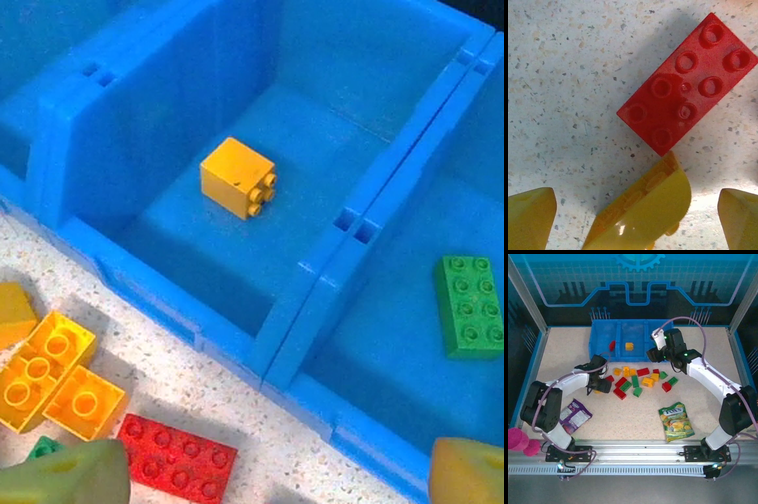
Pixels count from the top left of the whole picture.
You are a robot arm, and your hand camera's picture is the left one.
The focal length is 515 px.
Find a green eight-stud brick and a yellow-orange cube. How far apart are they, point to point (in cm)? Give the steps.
Green eight-stud brick: pixel (471, 305), depth ≈ 31.3 cm
Yellow-orange cube: pixel (239, 177), depth ≈ 33.1 cm
Offset in the image plane ≈ 16.5 cm
Depth offset = 33.1 - 31.3 = 1.8 cm
Straight-line distance = √(offset in the image plane² + depth offset²) = √(16.5² + 1.8²) = 16.6 cm
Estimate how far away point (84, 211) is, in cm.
29.4
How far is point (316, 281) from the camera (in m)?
0.22
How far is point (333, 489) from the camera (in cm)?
28.4
